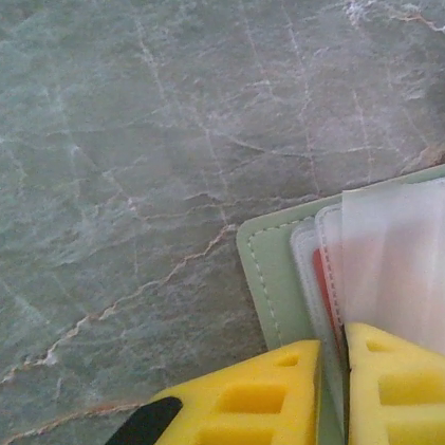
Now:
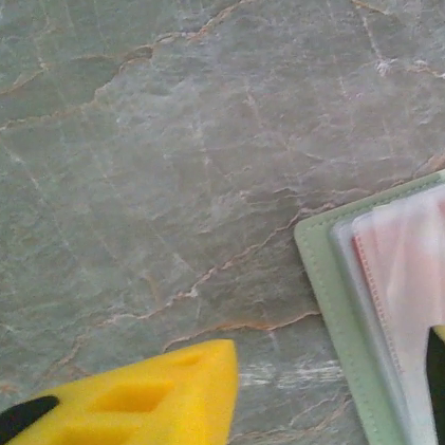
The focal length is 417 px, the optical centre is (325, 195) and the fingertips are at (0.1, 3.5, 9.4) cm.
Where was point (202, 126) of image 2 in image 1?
[64, 93]
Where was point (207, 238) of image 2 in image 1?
[74, 272]
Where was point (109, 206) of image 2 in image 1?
out of view
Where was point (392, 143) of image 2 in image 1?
[367, 127]
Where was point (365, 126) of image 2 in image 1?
[326, 100]
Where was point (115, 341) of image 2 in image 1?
out of view
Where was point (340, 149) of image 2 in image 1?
[289, 134]
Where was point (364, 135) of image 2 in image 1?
[324, 114]
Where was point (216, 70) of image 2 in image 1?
[88, 2]
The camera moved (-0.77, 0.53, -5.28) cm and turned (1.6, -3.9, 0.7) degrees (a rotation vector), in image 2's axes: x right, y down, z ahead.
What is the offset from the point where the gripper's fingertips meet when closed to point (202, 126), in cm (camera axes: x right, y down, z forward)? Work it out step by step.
In image 1: (64, 93)
Lens distortion: small
Corrected for the turn = (64, 93) rotated by (-1.6, 3.9, -0.7) degrees = (102, 112)
Disparity in x = 102 − 202 = -100 px
Pixels from centre = 102 − 325 = -223 px
Depth = (focal length × move right − pixels from centre × move ahead) / disparity = (417 × (-0.77) − (-223) × (-5.28)) / (-100) = (-321.09 − 1177.44) / (-100) = -1498.53 / (-100) = 15.0 cm
Right of the camera = (x − centre x) × depth / focal length = (202 − 325) × 15.0 / 417 = -4.4 cm
Down from the camera = (y − centre y) × depth / focal length = (126 − 195) × 15.0 / 417 = -2.5 cm
From the fingertips = (right, down, depth) − fingertips = (-4.4, -2.5, 15.0) − (0.1, 3.5, 9.4) = (-4.5, -6.0, 5.6) cm
Between the fingers? no
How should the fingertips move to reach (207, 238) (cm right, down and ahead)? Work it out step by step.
In image 1: (74, 272)
Lens distortion: small
Corrected for the turn = (74, 272) rotated by (-1.6, 3.9, -0.7) degrees = (111, 284)
Disparity in x = 111 − 207 = -96 px
Pixels from centre = 111 − 325 = -214 px
Depth = (focal length × move right − pixels from centre × move ahead) / disparity = (417 × (-0.77) − (-214) × (-5.28)) / (-96) = (-321.09 − 1129.92) / (-96) = -1451.01 / (-96) = 15.1 cm
Right of the camera = (x − centre x) × depth / focal length = (207 − 325) × 15.1 / 417 = -4.3 cm
Down from the camera = (y − centre y) × depth / focal length = (238 − 195) × 15.1 / 417 = 1.6 cm
From the fingertips = (right, down, depth) − fingertips = (-4.3, 1.6, 15.1) − (0.1, 3.5, 9.4) = (-4.4, -1.9, 5.7) cm
Between the fingers? no
